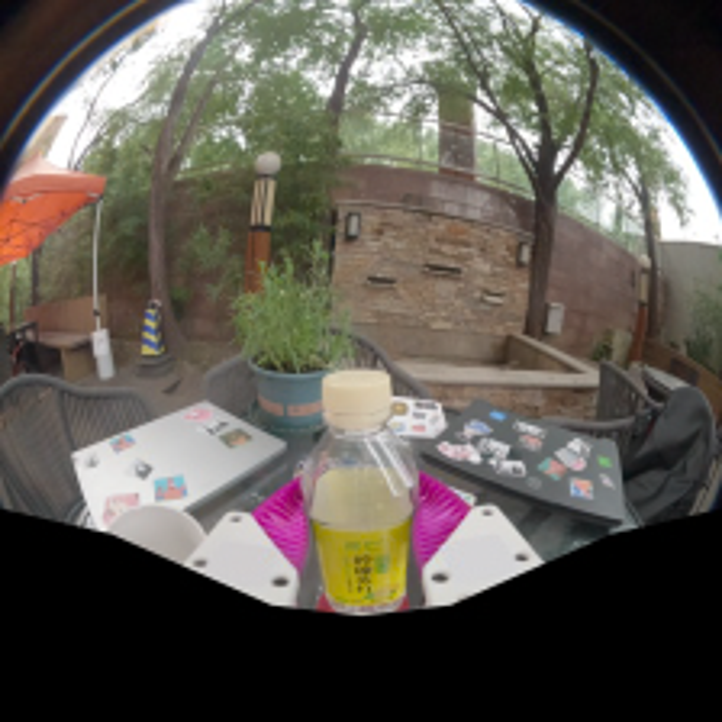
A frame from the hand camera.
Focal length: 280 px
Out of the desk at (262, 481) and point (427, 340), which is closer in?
the desk at (262, 481)
